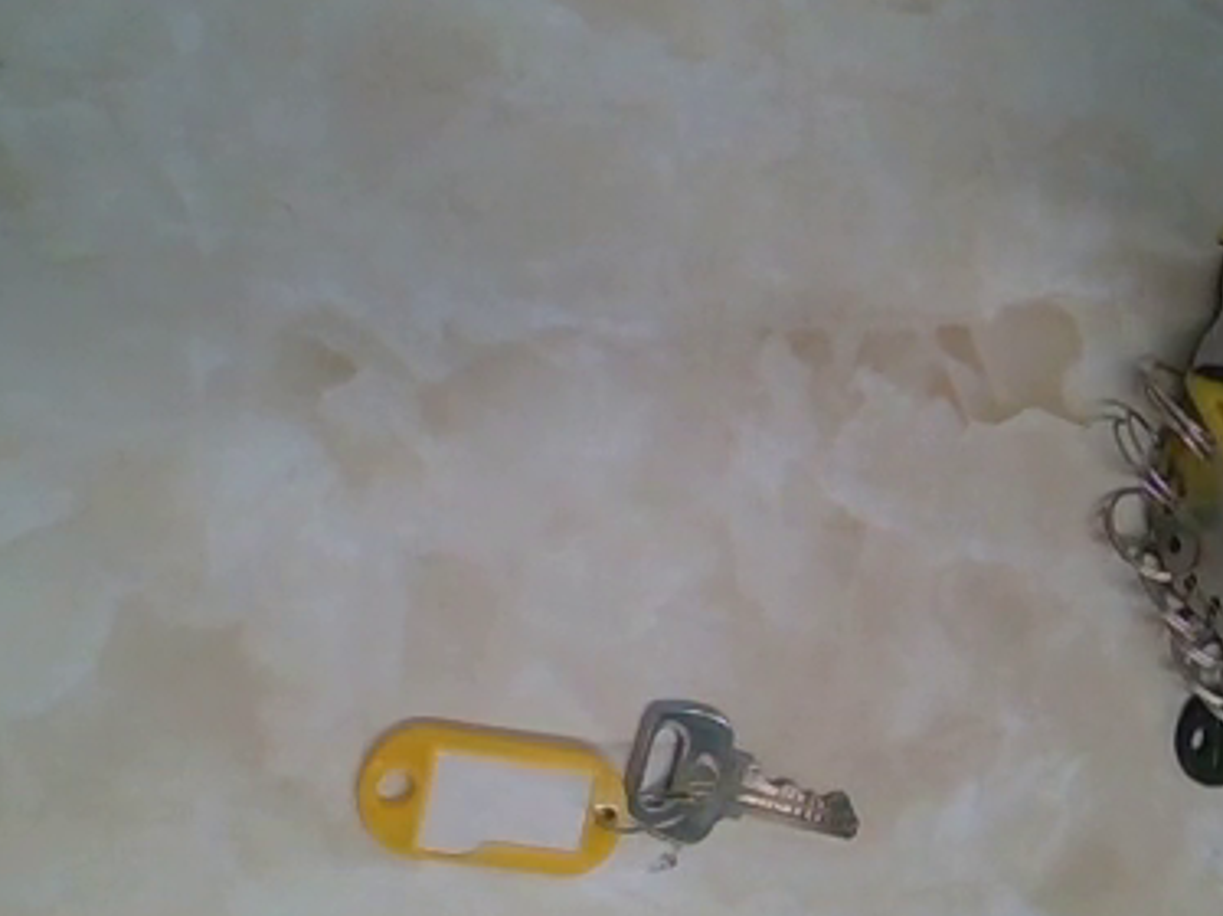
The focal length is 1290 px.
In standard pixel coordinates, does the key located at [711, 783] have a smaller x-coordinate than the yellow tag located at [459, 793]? no
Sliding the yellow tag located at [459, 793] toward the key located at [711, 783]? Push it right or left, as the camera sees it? right
